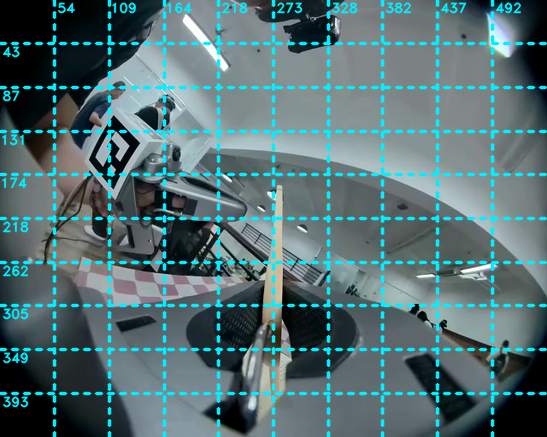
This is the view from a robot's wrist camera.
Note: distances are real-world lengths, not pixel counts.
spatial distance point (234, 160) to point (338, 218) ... 5.22 metres
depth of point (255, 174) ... 5.98 metres
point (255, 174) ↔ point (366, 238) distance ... 5.86 metres
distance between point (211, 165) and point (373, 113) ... 6.43 metres
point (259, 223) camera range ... 8.38 metres
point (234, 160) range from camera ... 5.30 metres
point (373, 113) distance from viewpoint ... 1.26 metres
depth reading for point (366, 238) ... 4.98 metres
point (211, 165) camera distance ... 5.82 metres
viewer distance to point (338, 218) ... 5.27 metres
